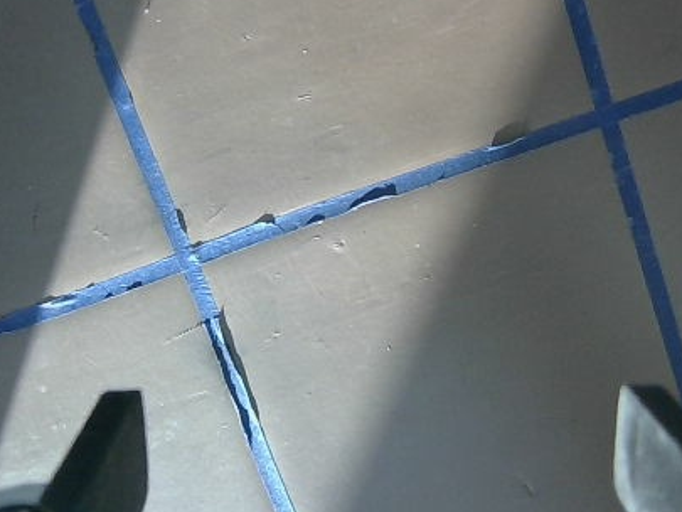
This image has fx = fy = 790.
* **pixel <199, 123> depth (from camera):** 41.3 centimeters
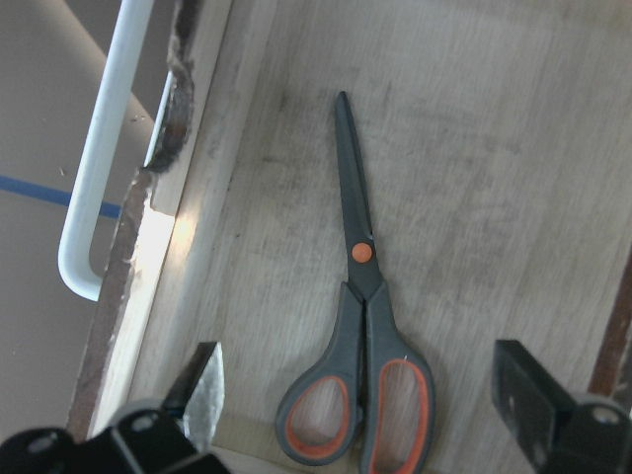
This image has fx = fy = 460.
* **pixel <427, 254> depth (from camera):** 23.3 centimeters
